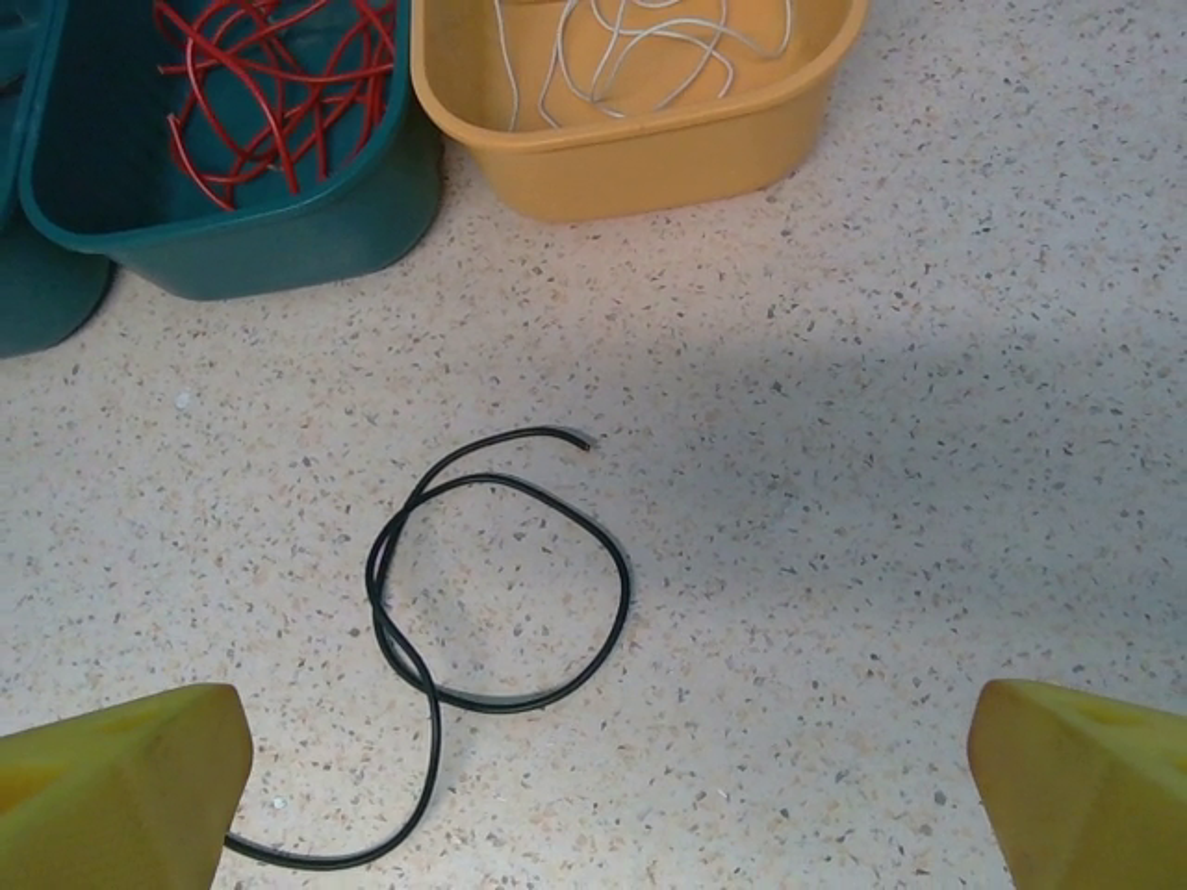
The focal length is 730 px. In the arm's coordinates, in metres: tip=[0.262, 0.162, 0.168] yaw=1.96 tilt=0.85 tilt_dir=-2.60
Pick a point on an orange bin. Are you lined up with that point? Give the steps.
Orange bin: pixel (701, 149)
Going straight down, the gripper lands at: (689, 731)
Offset right in the image ≈ 0.018 m
Offset up in the image ≈ 0.192 m
Image right, in the arm's axes = (cos(yaw), sin(yaw)) = (cos(1.96), sin(1.96)) = (-0.379, 0.925)
Image up, in the arm's axes = (-sin(yaw), cos(yaw)) = (-0.925, -0.379)
Move = offset right * image right + offset up * image up = 0.018 * (-0.379, 0.925) + 0.192 * (-0.925, -0.379) = (-0.184, -0.056) m
Target = tip + move = (0.262, 0.162) + (-0.184, -0.056) = (0.078, 0.106) m
Length of the move = sqrt((-0.184)^2 + (-0.056)^2) = 0.192 m
Lined up (within 0.02 m)? 0.192 >= 0.02, so no
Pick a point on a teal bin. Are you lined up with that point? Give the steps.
Teal bin: pixel (104, 190)
Going straight down, the gripper lands at: (689, 731)
Offset right in the image ≈ -0.241 m
Offset up in the image ≈ 0.224 m
Image right, in the arm's axes = (cos(yaw), sin(yaw)) = (cos(1.96), sin(1.96)) = (-0.379, 0.925)
Image up, in the arm's axes = (-sin(yaw), cos(yaw)) = (-0.925, -0.379)
Move = offset right * image right + offset up * image up = -0.241 * (-0.379, 0.925) + 0.224 * (-0.925, -0.379) = (-0.116, -0.308) m
Target = tip + move = (0.262, 0.162) + (-0.116, -0.308) = (0.146, -0.146) m
Length of the move = sqrt((-0.116)^2 + (-0.308)^2) = 0.329 m
Lined up (within 0.02 m)? 0.329 >= 0.02, so no
